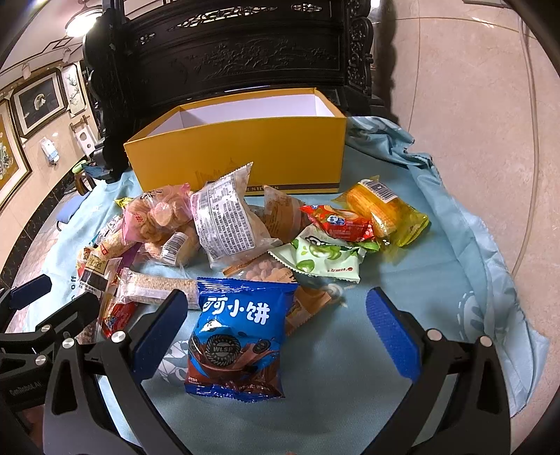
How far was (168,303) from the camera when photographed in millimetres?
89

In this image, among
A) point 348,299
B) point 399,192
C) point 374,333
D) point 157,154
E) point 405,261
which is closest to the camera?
point 374,333

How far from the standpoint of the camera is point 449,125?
0.240 meters

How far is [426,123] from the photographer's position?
300 mm

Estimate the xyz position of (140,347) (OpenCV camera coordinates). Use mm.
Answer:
(-50, 43, 58)

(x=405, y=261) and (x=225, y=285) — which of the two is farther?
(x=405, y=261)

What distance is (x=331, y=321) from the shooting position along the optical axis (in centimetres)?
18.7

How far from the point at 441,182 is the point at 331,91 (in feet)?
1.264

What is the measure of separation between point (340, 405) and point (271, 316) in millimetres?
102

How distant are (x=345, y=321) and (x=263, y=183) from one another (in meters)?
0.213

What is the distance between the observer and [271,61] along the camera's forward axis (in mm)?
433

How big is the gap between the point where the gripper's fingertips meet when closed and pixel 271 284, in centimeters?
4.6

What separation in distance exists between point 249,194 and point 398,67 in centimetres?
44.5

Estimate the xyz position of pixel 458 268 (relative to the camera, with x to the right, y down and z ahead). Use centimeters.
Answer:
(23.4, 5.1, 20.4)

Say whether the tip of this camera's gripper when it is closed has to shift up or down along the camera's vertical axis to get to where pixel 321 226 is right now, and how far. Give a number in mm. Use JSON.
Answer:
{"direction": "up", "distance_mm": 39}

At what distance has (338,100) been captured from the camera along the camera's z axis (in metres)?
0.486

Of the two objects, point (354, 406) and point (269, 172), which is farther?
point (269, 172)

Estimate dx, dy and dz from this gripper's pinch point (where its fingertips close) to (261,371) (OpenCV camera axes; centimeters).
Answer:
(-1.4, 6.9, 0.6)

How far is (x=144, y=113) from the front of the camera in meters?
0.483

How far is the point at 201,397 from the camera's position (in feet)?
0.451

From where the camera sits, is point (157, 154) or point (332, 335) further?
point (157, 154)

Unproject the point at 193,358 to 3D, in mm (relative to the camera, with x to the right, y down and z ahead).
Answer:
(-69, 105, 141)

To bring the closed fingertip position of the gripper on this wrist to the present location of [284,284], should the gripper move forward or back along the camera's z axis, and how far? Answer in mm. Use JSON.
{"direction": "forward", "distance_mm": 45}

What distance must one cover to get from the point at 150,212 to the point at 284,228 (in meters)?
0.157

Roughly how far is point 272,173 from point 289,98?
23.3cm

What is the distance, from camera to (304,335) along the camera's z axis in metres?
0.180

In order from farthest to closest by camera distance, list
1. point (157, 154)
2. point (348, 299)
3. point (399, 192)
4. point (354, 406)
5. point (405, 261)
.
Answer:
point (399, 192) > point (157, 154) > point (405, 261) > point (348, 299) > point (354, 406)
